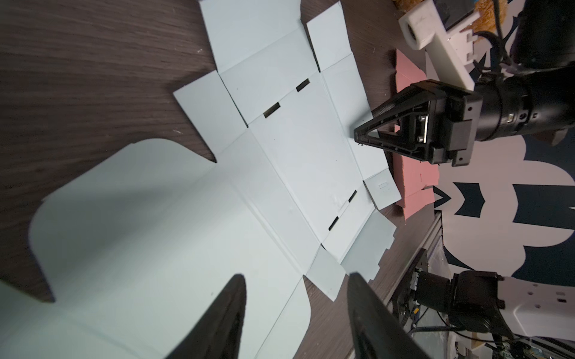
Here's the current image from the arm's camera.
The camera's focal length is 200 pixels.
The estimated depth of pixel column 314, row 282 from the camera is 0.225 metres.
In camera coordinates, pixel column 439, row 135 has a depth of 0.204 metres.
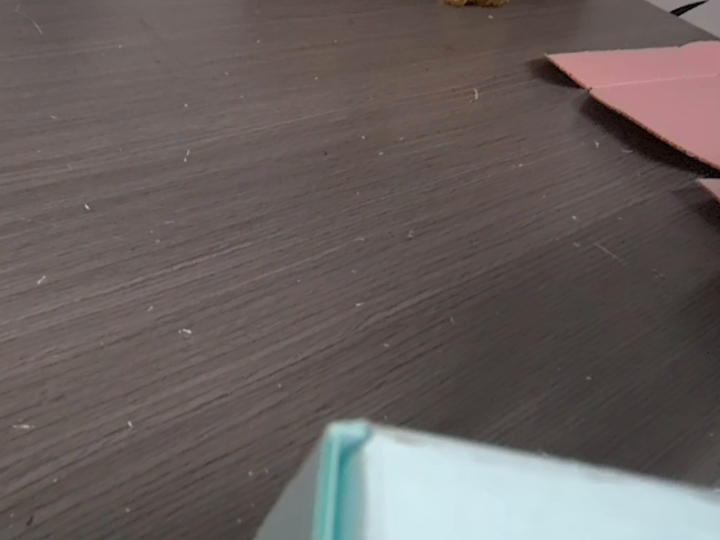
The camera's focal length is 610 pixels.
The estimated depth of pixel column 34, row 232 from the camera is 0.208 metres.
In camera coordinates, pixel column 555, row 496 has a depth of 0.069 metres.
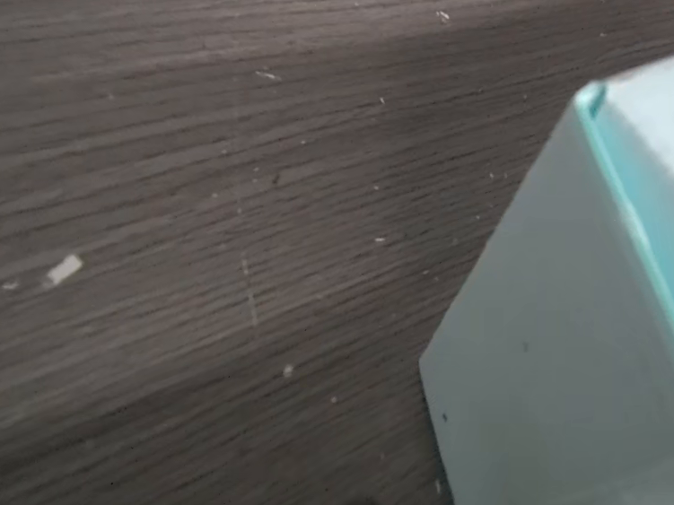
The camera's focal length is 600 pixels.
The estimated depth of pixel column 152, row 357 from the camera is 0.143 metres.
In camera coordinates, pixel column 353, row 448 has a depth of 0.146 metres.
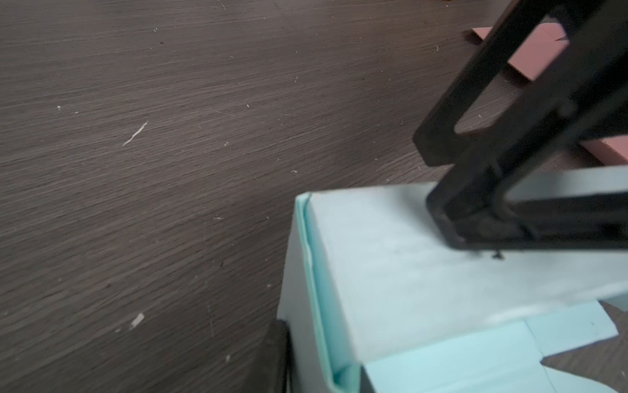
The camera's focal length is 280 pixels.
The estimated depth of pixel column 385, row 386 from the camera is 0.151 metres.
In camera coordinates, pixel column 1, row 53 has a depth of 0.199 metres.
